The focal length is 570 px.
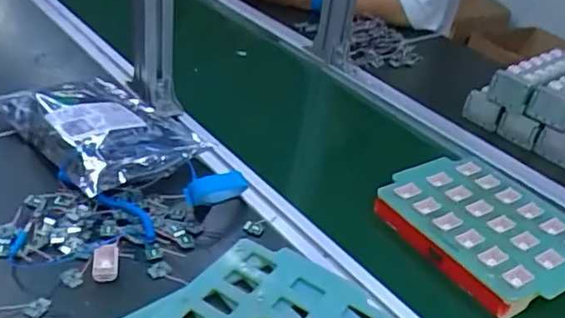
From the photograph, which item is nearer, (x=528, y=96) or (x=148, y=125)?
(x=148, y=125)

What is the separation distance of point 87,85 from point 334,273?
0.500m

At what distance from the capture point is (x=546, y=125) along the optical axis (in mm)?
814

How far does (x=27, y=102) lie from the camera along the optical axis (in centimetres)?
74.1

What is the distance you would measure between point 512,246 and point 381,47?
1.758 feet

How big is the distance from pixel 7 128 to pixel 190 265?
33.2 centimetres

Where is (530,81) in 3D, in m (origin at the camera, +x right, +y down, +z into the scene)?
(0.354, -0.111, 0.826)

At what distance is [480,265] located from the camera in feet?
1.935

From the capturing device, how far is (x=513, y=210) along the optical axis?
0.681 meters

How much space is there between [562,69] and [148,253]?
26.59 inches

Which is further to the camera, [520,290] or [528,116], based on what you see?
[528,116]

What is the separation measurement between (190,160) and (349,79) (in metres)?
0.411

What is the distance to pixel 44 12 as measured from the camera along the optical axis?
1.110 metres

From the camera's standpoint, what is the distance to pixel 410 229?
0.661 metres

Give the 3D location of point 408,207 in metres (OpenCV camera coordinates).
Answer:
(0.148, 0.057, 0.674)

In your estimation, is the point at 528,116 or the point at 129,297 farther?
the point at 528,116

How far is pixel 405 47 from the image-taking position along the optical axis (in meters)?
1.079

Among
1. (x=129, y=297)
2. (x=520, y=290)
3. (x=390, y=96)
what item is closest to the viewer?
(x=129, y=297)

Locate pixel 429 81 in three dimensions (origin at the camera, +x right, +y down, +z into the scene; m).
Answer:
(0.353, -0.186, 1.382)

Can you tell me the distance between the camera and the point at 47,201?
60.5 centimetres

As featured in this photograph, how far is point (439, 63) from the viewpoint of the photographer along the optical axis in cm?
137.7

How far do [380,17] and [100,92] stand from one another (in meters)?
0.590

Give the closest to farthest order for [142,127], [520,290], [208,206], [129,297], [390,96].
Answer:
[129,297] → [520,290] → [208,206] → [142,127] → [390,96]
